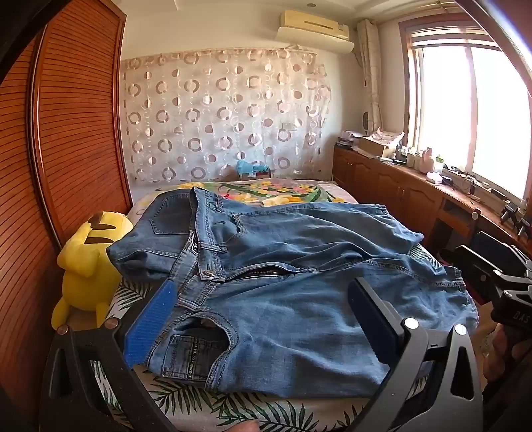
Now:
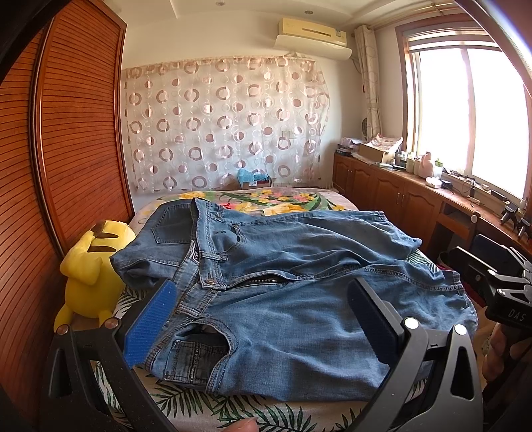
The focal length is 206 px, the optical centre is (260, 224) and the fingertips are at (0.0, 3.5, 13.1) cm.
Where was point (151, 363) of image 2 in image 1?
[149, 359]
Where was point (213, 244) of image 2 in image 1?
[212, 235]
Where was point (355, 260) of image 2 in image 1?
[358, 252]
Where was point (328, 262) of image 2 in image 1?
[329, 254]
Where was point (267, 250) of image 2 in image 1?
[267, 241]
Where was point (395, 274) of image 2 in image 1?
[398, 268]
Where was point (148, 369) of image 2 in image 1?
[145, 365]
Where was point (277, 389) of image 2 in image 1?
[279, 386]
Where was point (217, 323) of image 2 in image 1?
[216, 316]
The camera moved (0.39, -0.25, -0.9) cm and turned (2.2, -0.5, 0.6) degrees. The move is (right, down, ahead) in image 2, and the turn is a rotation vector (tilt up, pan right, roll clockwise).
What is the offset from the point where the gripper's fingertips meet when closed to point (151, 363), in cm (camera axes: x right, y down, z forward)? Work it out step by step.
Match in image 1: (149, 359)
Lens distortion: too large to triangulate
Depth ≈ 16.9 cm
Right of the camera ≈ -12.4 cm
Down from the camera ≈ 15.9 cm
From the fingertips = (right, down, depth) − fingertips = (-12.4, 15.9, 16.9) − (0.0, 3.5, 13.1) = (-12.4, 12.4, 3.8) cm
Between the fingers? no
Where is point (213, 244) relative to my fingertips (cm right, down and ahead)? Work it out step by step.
Match in image 1: (212, 235)
Lens distortion: small
With the camera's turn undone = (212, 235) rotated by (-2.2, 0.5, -0.6) degrees = (214, 243)
Parallax in x = 214 − 213 = 1 px, too small to triangulate
Depth ≈ 37.8 cm
Right of the camera ≈ -8.8 cm
Down from the camera ≈ 3.8 cm
From the fingertips = (right, down, depth) − fingertips = (-8.8, 3.8, 37.8) − (0.0, 3.5, 13.1) = (-8.8, 0.3, 24.7) cm
Between the fingers? no
